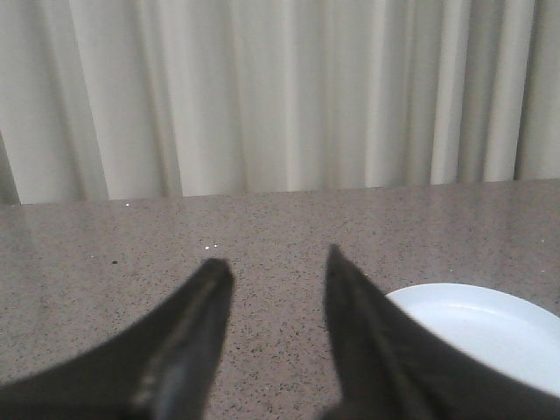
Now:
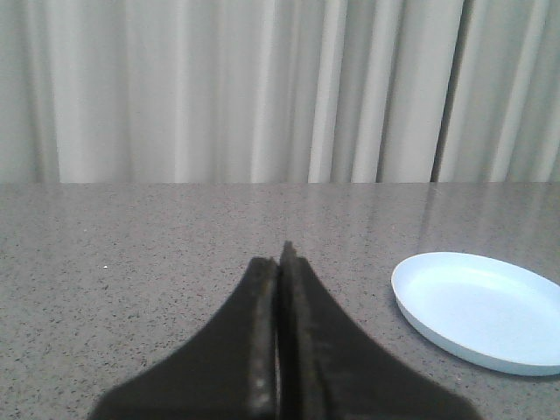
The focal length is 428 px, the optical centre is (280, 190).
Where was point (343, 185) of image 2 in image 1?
[473, 185]
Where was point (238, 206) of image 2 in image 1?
[354, 217]
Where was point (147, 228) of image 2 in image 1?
[264, 245]
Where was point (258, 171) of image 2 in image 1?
[373, 174]
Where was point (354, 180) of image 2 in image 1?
[487, 179]
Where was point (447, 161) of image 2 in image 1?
out of view
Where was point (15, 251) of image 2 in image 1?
[146, 272]
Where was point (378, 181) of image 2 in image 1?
[517, 178]
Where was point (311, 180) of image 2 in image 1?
[434, 182]
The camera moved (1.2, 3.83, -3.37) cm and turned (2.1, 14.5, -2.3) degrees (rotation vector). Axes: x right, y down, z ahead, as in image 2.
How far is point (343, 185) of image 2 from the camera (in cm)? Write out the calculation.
Match in image 1: (473, 185)
Lens distortion: small
Corrected for the turn = (473, 185) rotated by (-2.1, -14.5, 2.3) degrees = (354, 206)
Parallax in y = 206 − 185 = 21 px
Pixels from centre = 206 − 190 = 16 px
Depth = (focal length × move down − pixels from centre × move ahead) / parallax = (428 × 3.83 − 16 × (-3.37)) / 21 = (1639.24 − (-53.92)) / 21 = 1693.16 / 21 = 80.6 cm
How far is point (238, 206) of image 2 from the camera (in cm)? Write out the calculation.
Match in image 1: (354, 217)
Lens distortion: small
Corrected for the turn = (354, 217) rotated by (-2.1, -14.5, 2.3) degrees = (244, 233)
Parallax in y = 233 − 206 = 27 px
Pixels from centre = 233 − 190 = 43 px
Depth = (focal length × move down − pixels from centre × move ahead) / parallax = (428 × 3.83 − 43 × (-3.37)) / 27 = (1639.24 − (-144.91)) / 27 = 1784.15 / 27 = 66.1 cm
